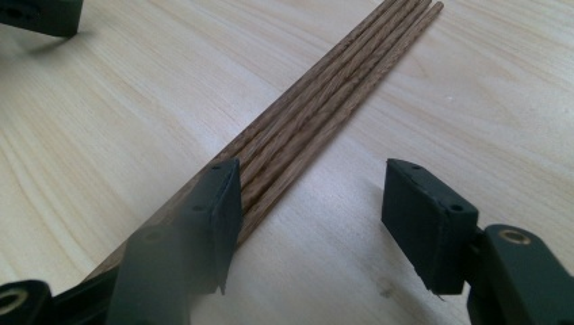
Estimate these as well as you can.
- depth diff the spot at pixel (293, 44) - the spot at pixel (207, 150) (centimetres): 2
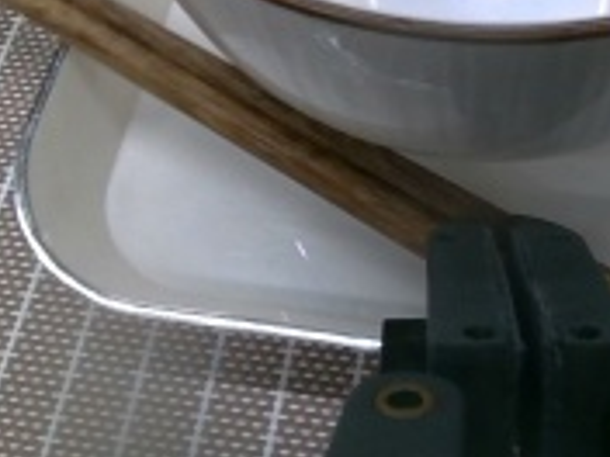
- depth diff the spot at pixel (247, 427) - the spot at pixel (590, 444) (centimetres): 6
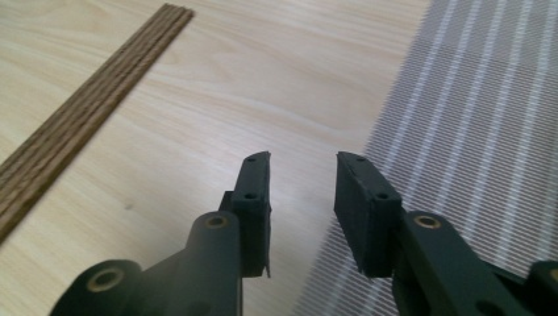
- depth diff the spot at pixel (187, 74) - the spot at pixel (524, 257) (centimetres): 7
